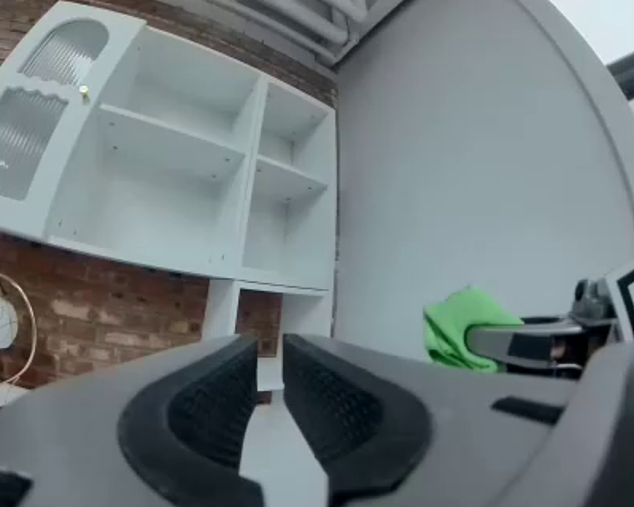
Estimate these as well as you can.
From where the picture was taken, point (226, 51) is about 88.4 cm away.
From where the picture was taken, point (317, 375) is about 9.5 cm away.
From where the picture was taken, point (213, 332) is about 59.5 cm away.
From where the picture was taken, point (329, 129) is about 80.3 cm away.
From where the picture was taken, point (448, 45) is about 82.4 cm away.
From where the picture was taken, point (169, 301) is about 68.6 cm away.
